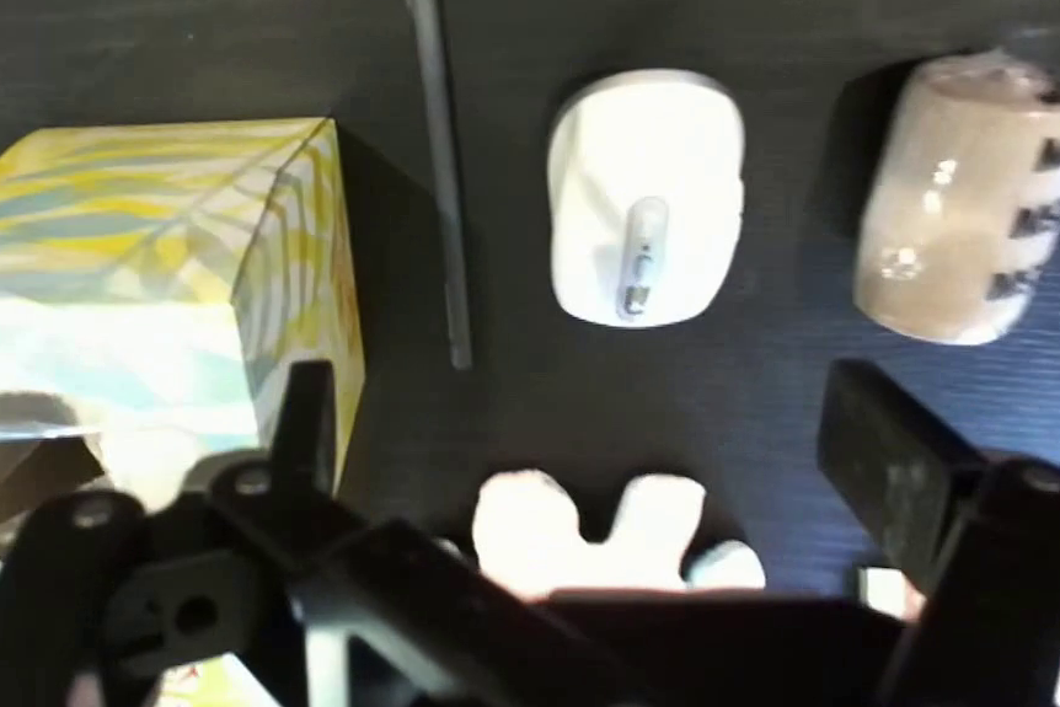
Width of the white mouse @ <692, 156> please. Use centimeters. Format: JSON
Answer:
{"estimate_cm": 6}
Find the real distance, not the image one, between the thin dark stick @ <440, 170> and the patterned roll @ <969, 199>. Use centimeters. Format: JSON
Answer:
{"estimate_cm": 16}
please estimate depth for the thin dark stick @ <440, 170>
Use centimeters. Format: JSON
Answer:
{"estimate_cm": 31}
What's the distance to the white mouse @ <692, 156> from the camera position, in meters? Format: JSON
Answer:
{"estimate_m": 0.27}
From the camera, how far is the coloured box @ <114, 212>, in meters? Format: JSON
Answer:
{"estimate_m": 0.25}
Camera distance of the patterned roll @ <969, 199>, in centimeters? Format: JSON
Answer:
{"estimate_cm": 26}
